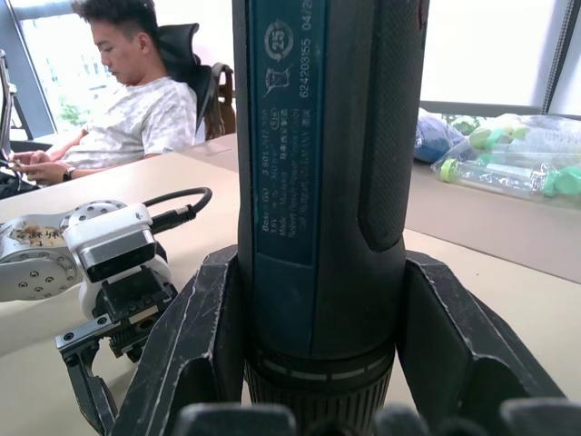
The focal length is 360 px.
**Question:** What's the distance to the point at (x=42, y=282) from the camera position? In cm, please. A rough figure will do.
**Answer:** 27 cm.

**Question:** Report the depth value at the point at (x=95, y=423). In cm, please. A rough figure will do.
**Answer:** 18 cm.

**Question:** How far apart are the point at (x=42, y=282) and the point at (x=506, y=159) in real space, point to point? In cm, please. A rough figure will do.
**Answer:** 58 cm.

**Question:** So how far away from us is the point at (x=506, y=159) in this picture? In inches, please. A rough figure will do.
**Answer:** 20 in.

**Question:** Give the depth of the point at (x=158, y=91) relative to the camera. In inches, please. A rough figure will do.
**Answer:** 47 in.

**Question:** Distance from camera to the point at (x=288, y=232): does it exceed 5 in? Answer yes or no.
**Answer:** No.

